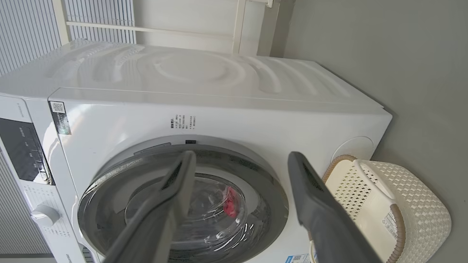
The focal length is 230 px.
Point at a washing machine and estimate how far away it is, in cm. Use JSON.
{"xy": [97, 112], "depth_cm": 42.1}
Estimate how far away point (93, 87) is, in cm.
45.3
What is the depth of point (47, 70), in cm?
49.6
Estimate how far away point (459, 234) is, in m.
0.397
